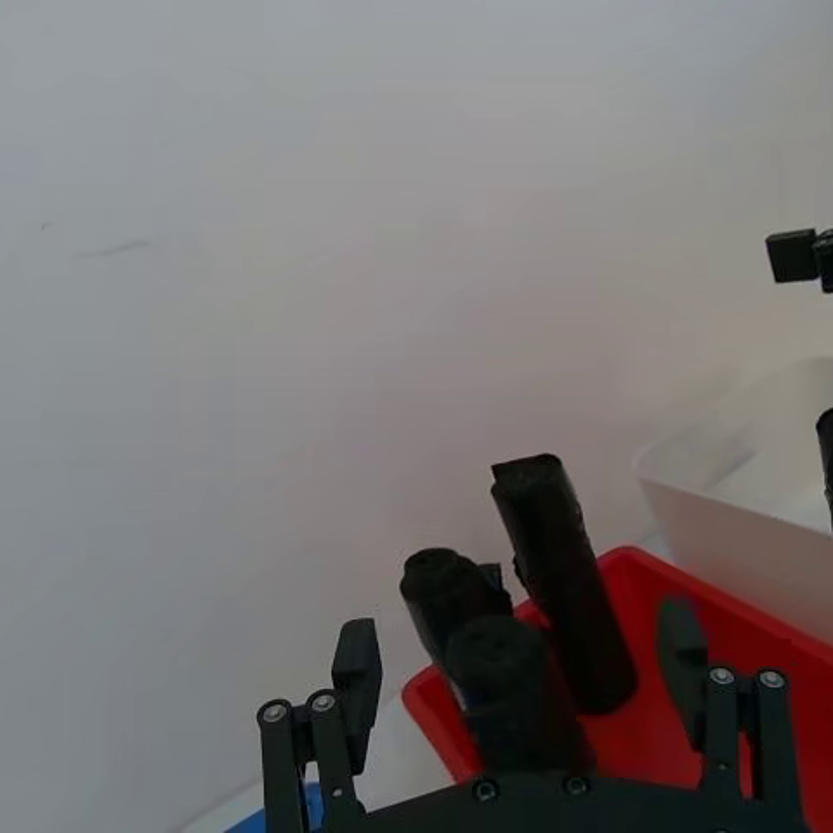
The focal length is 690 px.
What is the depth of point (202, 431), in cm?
41.2
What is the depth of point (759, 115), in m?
0.575
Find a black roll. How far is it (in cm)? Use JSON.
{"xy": [533, 495], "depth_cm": 36.9}
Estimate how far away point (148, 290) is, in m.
0.388
